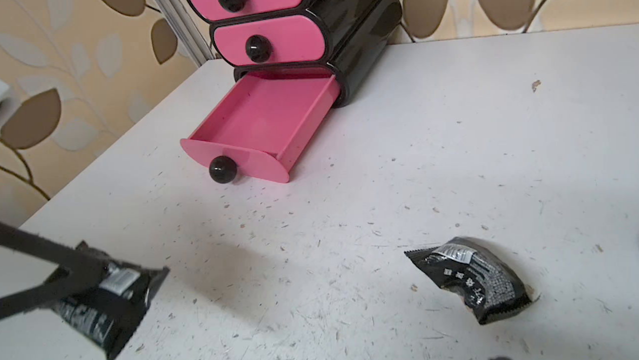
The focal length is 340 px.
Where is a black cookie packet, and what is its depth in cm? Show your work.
Pixel: (464, 270)
Edge pixels: (455, 292), (490, 252)
Apparent size = sqrt((490 - 455)**2 + (292 - 252)**2) = 53 px
True size ~ 3.5 cm
Distance = focal length * true size / apparent size = 340 * 3.5 / 53 = 22.5 cm
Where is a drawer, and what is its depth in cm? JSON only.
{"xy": [298, 36], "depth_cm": 38.9}
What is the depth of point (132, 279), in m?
0.217
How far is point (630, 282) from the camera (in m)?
0.215
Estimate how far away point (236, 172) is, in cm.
42.0
